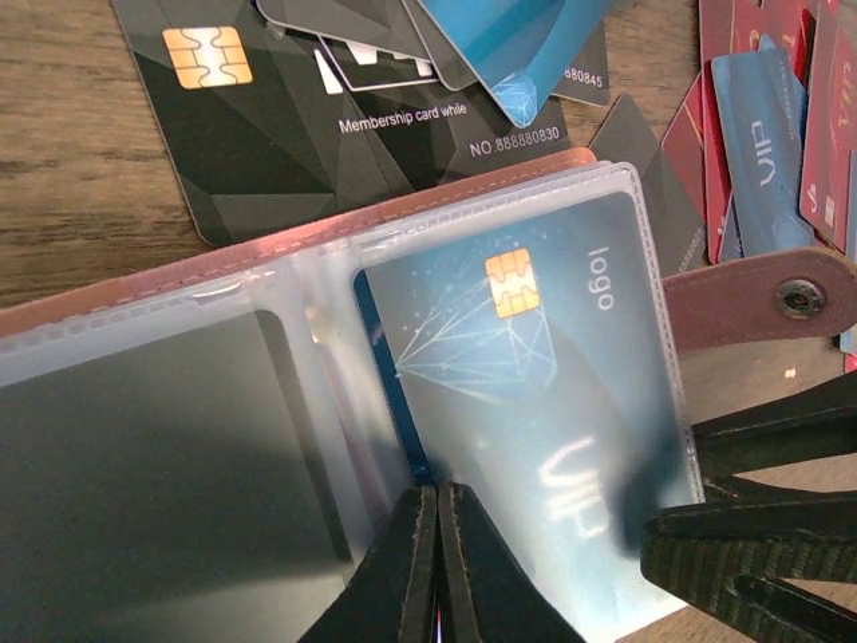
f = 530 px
up-down alignment to the blue credit card at (518, 46), tool frame (mm; count down as positive) = -79
up-down alignment to the red card at (832, 133), tool frame (mm; count down as positive) = -54
depth at the blue credit card at (518, 46) (mm) = 109
fingertip plane to the red card at (832, 133) (mm) = 149
sideways move to the blue credit card at (518, 46) (mm; count right as positive) = 17
